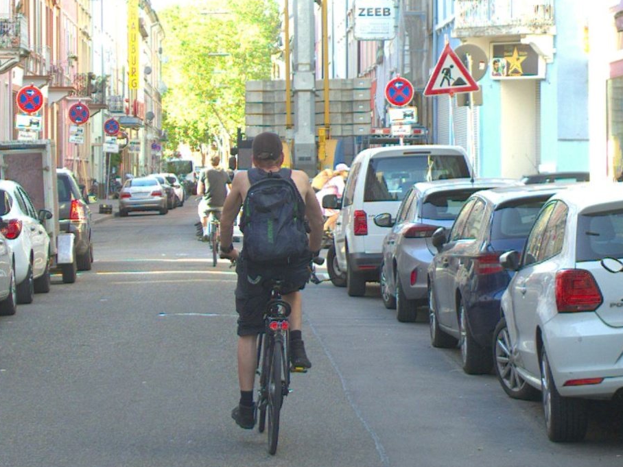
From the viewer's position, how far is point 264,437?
45.8 ft

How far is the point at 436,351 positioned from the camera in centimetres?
2045

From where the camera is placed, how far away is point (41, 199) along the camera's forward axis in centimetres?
2797

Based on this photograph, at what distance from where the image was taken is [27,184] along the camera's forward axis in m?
27.9

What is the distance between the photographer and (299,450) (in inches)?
503

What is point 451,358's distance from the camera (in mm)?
19529

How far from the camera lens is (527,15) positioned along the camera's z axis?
4989cm

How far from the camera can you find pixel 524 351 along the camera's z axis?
16309 mm

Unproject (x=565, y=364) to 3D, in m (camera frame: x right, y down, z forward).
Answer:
(1.49, 0.77, 13.85)

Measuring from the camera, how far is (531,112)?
50.2 meters
